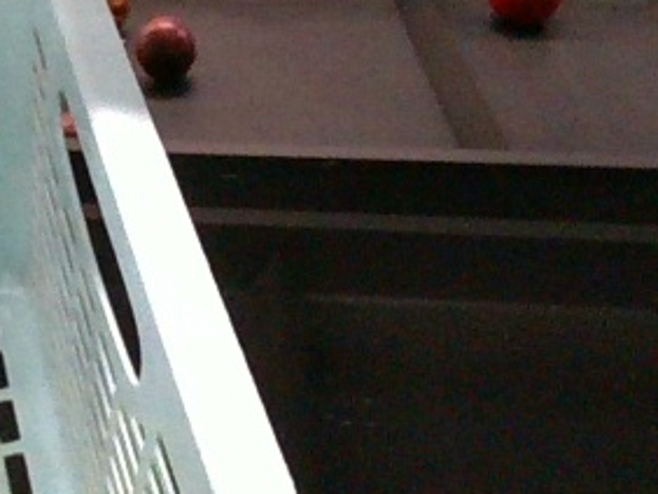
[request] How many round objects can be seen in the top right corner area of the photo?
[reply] Just one
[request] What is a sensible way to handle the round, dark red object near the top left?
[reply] Grip it gently around its sides so that it doesn't roll away or get bruised.
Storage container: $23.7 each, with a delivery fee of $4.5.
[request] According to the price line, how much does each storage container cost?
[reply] Each storage container costs $23.7.
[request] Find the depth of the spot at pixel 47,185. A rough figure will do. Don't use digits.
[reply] Thirty-six centimetres.
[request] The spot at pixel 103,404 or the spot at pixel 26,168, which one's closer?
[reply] The spot at pixel 103,404.
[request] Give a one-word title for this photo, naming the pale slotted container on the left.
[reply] Basket
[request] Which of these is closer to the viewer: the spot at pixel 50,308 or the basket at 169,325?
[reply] The basket at 169,325.
